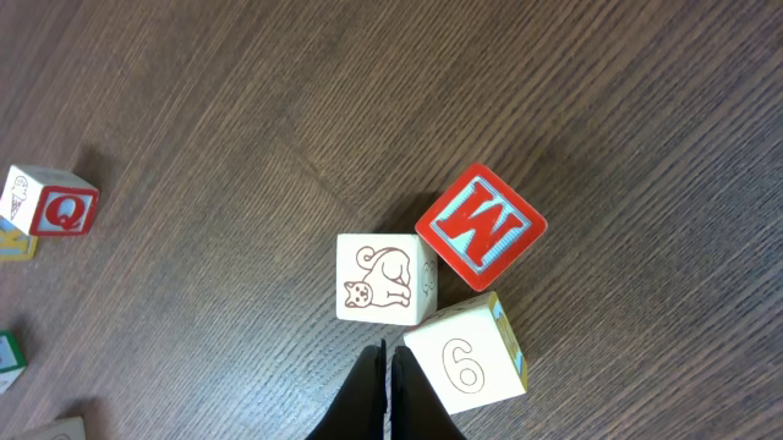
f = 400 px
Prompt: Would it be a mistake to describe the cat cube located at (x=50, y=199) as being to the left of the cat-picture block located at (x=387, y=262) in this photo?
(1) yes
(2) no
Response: (2)

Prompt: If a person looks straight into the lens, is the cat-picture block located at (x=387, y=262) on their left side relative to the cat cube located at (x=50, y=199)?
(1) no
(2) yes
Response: (2)

